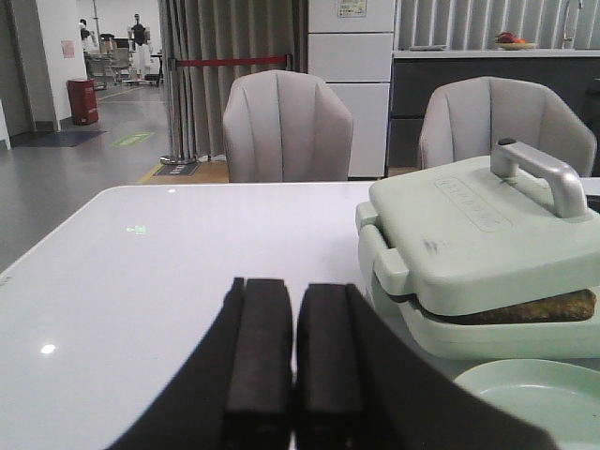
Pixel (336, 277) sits 55.1 cm from the camera.
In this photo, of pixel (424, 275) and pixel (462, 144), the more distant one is pixel (462, 144).
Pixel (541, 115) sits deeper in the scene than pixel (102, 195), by 47.4 cm.
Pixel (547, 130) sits 131.3 cm from the camera.
